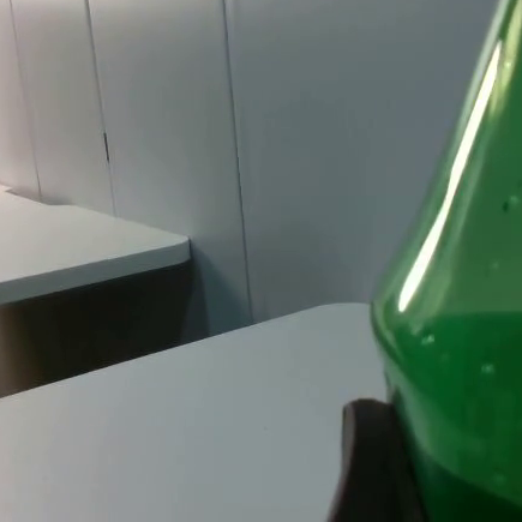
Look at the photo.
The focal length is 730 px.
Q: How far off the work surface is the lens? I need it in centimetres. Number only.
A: 19.8
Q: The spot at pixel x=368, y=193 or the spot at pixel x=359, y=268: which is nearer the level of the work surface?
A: spot at pixel x=359, y=268
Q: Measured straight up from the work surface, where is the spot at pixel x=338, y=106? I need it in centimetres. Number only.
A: 16.7
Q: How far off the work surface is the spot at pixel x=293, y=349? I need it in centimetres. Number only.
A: 0.0
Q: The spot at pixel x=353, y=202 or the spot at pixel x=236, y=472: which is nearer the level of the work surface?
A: spot at pixel x=236, y=472
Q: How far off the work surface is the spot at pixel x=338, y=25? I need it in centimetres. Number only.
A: 23.5
